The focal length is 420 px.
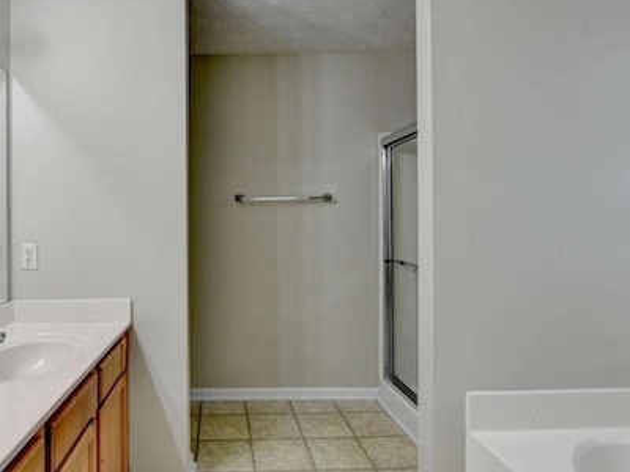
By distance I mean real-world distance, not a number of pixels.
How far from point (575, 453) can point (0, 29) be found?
2877 millimetres

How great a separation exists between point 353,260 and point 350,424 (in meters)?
1.07

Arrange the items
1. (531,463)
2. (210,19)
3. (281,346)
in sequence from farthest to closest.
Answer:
(281,346) > (210,19) > (531,463)

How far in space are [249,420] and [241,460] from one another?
447 millimetres

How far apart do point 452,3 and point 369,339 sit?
221 centimetres

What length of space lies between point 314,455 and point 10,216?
6.61ft

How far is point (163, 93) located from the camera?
1843 millimetres

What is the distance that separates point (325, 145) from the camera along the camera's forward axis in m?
3.07

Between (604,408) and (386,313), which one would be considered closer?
(604,408)

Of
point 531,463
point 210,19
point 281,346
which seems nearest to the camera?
point 531,463

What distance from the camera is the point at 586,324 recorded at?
189cm

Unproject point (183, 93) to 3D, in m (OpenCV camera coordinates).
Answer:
(-0.62, -0.67, 1.86)

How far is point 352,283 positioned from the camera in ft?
10.3

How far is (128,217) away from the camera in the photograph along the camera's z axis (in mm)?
1844

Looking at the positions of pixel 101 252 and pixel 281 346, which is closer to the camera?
pixel 101 252

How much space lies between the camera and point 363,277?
315 centimetres

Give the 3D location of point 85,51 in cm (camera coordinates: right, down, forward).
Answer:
(-108, -88, 178)

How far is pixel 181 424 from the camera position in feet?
6.38

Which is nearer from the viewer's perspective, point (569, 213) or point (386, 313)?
point (569, 213)

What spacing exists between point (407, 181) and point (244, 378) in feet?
5.85

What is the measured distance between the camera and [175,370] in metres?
1.93

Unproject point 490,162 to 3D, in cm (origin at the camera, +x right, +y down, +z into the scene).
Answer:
(66, -29, 179)

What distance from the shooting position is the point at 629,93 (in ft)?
6.12
